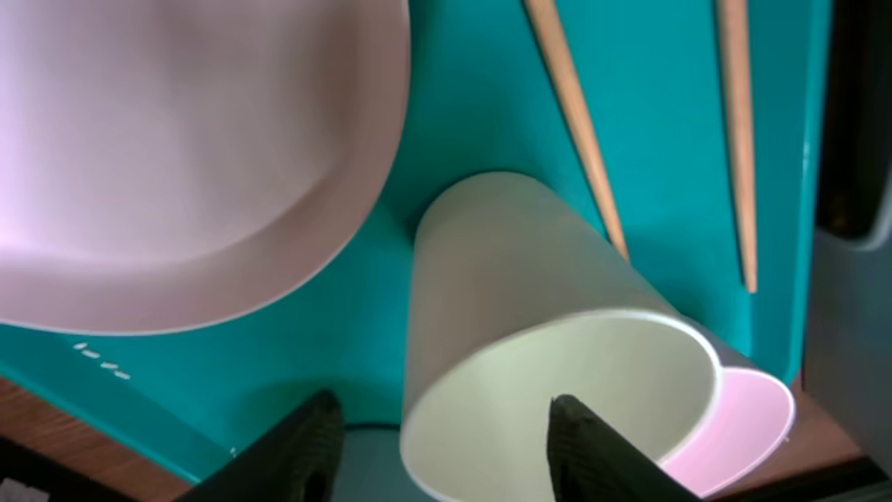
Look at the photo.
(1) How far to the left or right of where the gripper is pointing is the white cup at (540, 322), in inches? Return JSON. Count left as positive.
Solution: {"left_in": -0.7}
